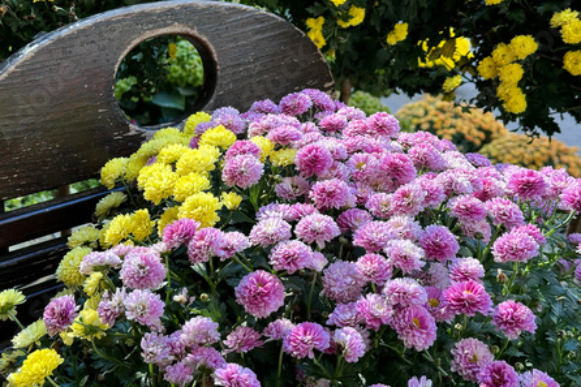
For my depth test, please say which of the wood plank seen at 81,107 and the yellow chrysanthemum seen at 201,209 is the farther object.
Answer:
the wood plank
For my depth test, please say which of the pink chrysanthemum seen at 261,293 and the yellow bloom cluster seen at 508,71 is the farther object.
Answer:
the yellow bloom cluster
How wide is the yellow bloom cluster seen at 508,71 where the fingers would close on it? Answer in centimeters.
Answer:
7.8 centimeters
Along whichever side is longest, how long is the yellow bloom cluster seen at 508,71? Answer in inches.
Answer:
5.0 inches
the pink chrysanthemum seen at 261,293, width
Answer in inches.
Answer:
1.9 inches
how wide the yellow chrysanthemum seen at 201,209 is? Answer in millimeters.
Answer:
43 millimeters
